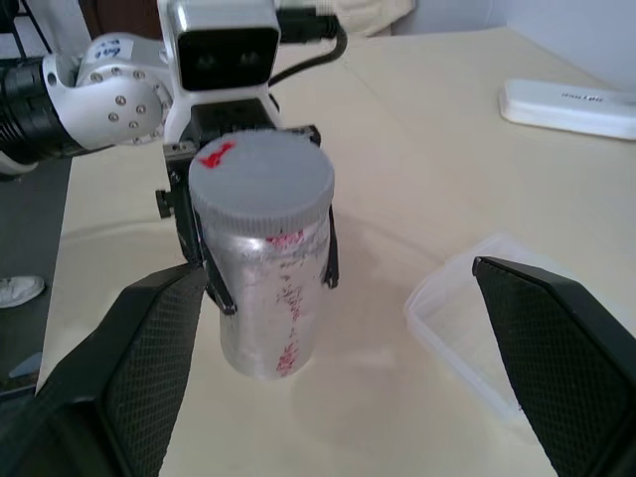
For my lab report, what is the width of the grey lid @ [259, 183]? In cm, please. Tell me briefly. It's about 4.7cm across.
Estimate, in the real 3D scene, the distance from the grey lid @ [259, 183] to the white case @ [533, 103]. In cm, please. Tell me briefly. approx 54.3cm
